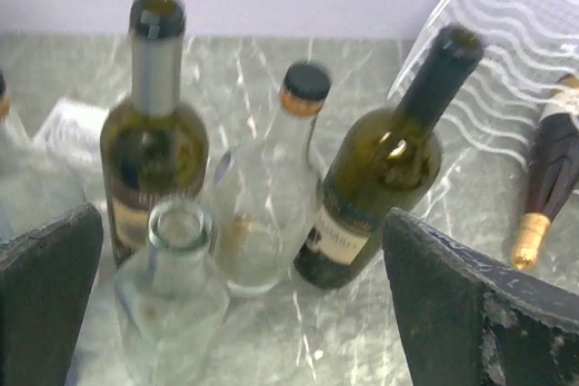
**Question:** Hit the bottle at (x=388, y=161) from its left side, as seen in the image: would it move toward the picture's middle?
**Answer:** No

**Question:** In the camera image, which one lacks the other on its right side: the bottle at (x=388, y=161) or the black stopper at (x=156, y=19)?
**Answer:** The bottle

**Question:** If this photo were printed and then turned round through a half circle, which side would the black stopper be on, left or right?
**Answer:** Right

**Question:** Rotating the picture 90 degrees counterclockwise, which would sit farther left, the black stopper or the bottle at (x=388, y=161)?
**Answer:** The black stopper

